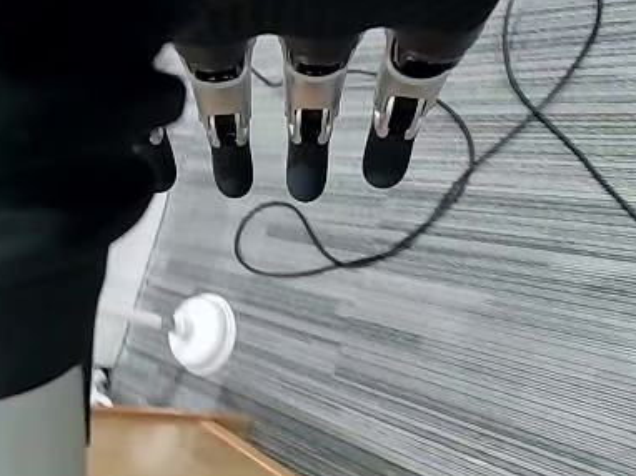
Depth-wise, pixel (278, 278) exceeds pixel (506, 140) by 141mm.
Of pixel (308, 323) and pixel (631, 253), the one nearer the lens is pixel (631, 253).
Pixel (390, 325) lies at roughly 750mm from the camera.
